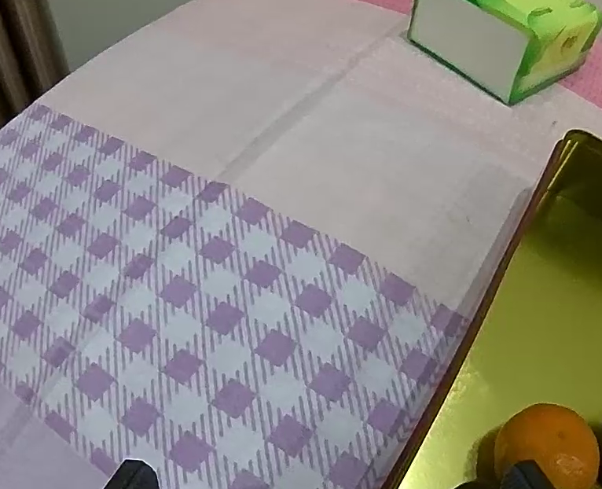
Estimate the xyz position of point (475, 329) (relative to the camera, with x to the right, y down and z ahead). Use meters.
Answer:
(0.055, 0.026, 0.143)

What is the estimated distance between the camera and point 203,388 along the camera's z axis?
0.177 metres

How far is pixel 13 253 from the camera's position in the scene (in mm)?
217

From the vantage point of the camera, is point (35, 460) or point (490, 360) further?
point (490, 360)

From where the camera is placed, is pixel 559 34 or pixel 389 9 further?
pixel 389 9

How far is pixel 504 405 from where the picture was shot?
17.6cm

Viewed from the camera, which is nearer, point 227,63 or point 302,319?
point 302,319

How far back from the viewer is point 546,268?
0.218 metres

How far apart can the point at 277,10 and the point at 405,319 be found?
0.288m

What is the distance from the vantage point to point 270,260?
21.4 cm

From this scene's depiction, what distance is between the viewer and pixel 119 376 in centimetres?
18.0

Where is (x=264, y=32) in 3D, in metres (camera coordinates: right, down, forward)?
(-0.029, -0.161, 0.342)

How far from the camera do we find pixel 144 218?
229 millimetres

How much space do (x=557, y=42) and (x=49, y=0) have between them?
993 mm

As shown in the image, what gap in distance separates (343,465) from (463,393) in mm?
57

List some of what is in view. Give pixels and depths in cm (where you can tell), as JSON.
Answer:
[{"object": "green tissue box", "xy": [505, 28], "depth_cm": 27.0}, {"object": "gold tin", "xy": [497, 303]}]

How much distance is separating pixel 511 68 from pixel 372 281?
187 mm

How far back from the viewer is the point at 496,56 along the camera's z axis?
0.947 ft
